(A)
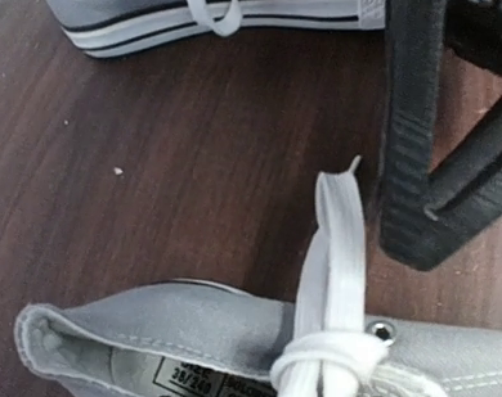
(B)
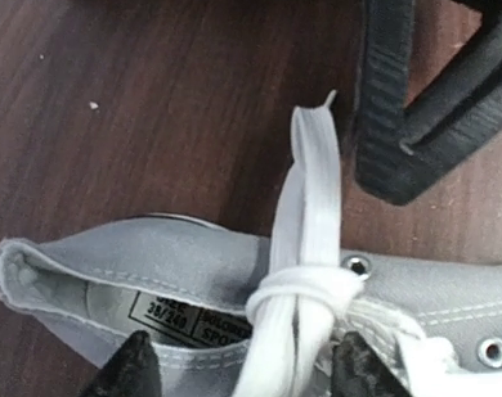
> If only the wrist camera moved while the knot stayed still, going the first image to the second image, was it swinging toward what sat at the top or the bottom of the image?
the bottom
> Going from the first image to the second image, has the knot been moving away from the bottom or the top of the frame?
the bottom
